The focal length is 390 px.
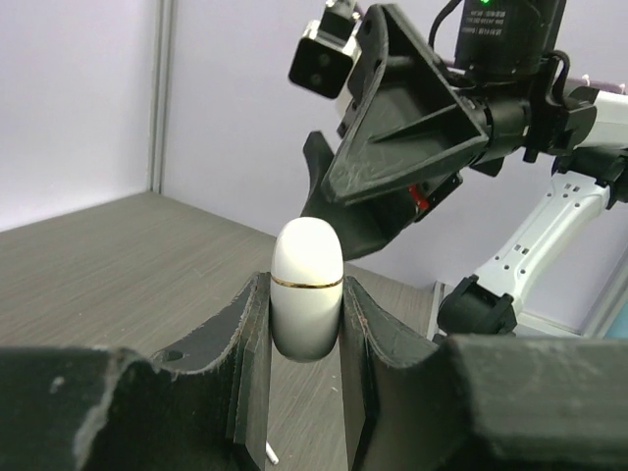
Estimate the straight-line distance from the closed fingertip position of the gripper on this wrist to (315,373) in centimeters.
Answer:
37.5

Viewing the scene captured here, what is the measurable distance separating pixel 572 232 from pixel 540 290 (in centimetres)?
32.4

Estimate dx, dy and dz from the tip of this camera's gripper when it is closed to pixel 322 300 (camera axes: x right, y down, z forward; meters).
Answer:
(0.005, 0.000, -0.038)

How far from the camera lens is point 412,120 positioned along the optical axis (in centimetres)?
18.9

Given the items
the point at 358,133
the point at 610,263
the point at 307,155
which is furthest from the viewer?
the point at 610,263

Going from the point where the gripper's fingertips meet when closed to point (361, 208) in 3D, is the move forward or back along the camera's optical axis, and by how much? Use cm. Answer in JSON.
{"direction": "forward", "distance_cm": 11.0}

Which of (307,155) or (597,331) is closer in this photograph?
(307,155)

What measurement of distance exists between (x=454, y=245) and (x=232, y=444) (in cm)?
76.0

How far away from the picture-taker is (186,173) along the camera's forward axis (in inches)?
36.89

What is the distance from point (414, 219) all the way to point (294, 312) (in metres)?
0.15

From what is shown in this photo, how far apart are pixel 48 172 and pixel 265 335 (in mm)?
790

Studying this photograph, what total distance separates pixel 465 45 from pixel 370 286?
0.53 m

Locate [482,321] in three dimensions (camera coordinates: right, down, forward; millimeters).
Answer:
(194, 97, 444)

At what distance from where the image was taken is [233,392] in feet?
0.22

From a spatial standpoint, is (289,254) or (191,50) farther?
(191,50)

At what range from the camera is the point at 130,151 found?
0.88m

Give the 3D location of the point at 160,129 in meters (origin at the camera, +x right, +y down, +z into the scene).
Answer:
(-0.370, -0.260, 0.917)

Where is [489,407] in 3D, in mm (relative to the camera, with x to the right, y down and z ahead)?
(14, 14, 31)

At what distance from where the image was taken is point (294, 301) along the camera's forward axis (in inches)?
4.36

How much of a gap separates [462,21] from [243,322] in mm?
254

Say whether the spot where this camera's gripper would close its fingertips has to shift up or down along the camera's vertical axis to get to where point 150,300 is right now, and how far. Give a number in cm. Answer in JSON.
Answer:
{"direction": "down", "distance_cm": 7.3}

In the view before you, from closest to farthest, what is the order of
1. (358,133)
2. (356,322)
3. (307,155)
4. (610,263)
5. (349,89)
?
(356,322) → (358,133) → (349,89) → (307,155) → (610,263)

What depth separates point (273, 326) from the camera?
0.381ft

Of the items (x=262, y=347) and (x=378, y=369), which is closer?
(x=378, y=369)

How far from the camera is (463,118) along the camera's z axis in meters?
0.18

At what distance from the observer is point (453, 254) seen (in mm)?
774

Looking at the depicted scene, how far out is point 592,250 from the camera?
68.9 cm
